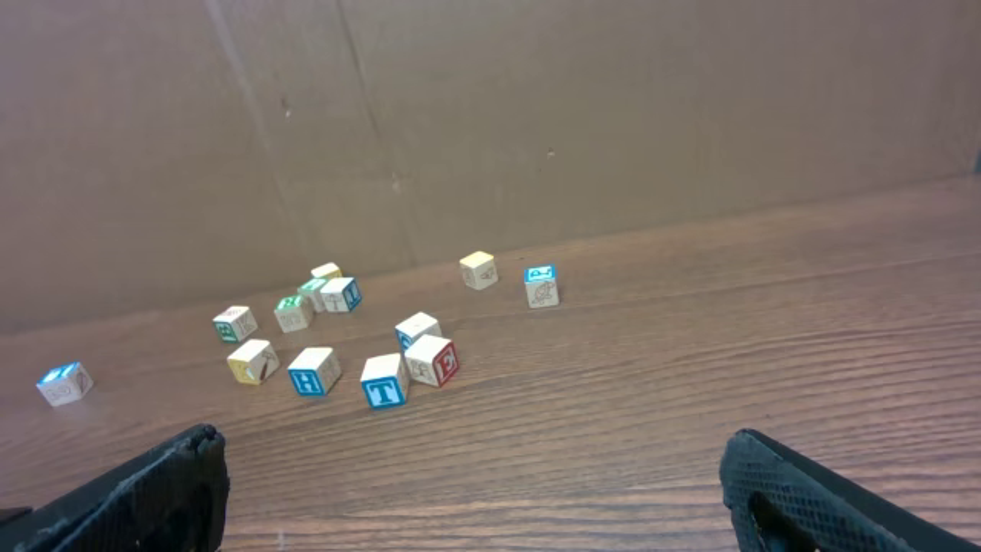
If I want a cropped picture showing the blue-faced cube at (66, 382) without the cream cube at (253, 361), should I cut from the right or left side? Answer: right
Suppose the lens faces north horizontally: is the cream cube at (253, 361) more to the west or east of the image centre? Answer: west
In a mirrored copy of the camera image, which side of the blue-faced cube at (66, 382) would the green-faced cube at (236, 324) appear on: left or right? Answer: left
